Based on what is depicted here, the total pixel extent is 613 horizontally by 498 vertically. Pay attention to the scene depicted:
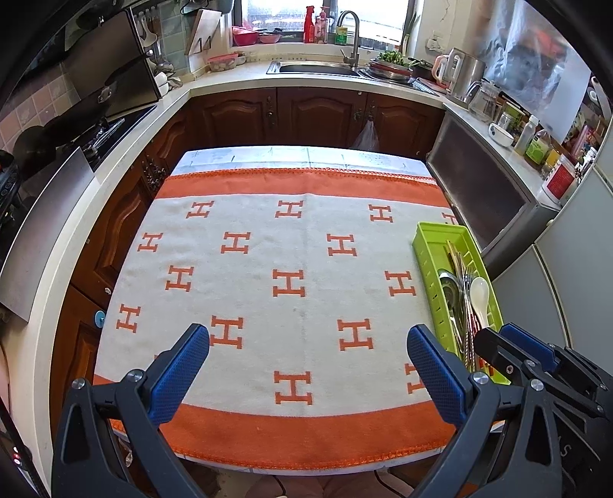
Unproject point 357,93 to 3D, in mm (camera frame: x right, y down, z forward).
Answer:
(208, -665, 756)

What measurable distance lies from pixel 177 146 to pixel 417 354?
2.999ft

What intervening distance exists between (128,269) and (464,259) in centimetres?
61.9

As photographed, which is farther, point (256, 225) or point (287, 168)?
point (287, 168)

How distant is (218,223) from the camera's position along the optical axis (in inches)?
15.76

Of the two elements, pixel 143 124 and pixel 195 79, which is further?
pixel 195 79

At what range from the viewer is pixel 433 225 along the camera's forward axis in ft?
1.215

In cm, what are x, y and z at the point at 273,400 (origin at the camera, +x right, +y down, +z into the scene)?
(-3.9, 17.1, 25.1)

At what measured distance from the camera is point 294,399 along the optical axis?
0.832ft

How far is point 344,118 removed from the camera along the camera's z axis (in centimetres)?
85.9

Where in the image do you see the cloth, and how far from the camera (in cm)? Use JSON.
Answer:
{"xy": [291, 245], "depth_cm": 38.1}

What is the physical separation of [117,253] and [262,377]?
0.450m

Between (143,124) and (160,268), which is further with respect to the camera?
(143,124)

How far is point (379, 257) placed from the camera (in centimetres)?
37.8

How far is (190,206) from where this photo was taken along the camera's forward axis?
0.423 m

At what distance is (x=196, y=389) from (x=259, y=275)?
0.625 ft

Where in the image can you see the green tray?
(429, 234)

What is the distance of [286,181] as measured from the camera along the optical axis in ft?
1.539

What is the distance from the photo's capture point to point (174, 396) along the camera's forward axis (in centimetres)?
7.1
